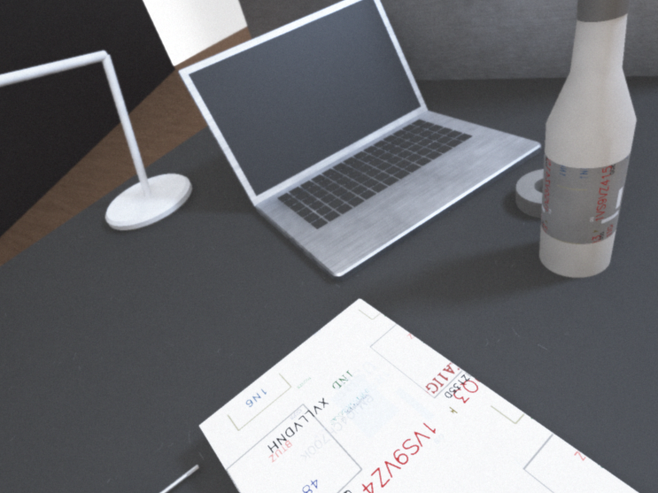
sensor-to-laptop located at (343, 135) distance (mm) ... 670
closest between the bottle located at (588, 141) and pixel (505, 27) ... bottle located at (588, 141)
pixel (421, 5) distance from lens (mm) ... 767
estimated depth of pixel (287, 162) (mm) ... 641
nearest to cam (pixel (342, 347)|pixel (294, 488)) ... pixel (294, 488)
